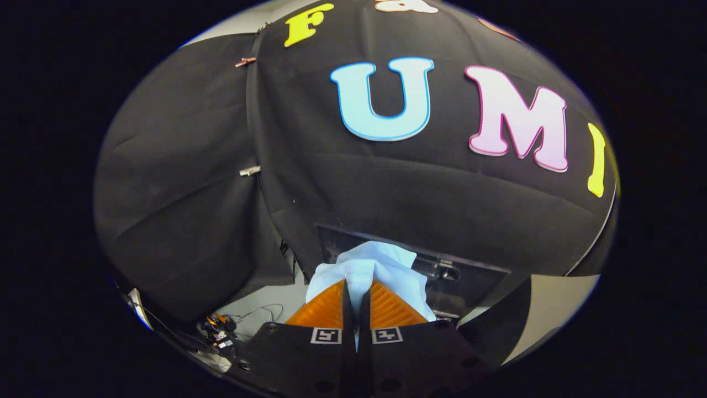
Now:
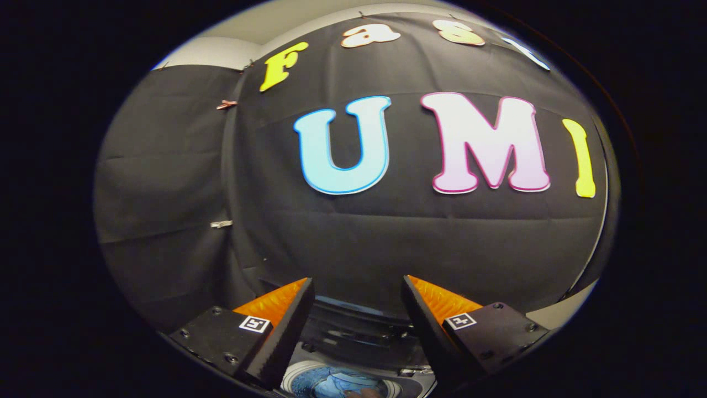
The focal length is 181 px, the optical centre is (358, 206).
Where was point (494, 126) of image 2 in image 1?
[529, 107]
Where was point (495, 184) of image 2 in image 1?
[521, 155]
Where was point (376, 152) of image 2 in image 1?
[418, 107]
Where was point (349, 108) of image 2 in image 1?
[391, 65]
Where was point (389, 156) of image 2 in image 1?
[430, 112]
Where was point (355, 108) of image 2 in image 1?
[399, 65]
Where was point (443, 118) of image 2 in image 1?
[484, 89]
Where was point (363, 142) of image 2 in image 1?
[406, 96]
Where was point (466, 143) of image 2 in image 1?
[502, 115]
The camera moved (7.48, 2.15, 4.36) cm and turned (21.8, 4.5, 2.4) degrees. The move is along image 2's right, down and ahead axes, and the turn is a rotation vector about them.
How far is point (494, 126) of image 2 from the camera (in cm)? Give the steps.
Match in image 1: (529, 107)
Lens distortion: too large to triangulate
Estimated depth ≈ 32.9 cm
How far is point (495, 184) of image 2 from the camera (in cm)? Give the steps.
Match in image 1: (521, 155)
Lens distortion: too large to triangulate
Estimated depth ≈ 36.3 cm
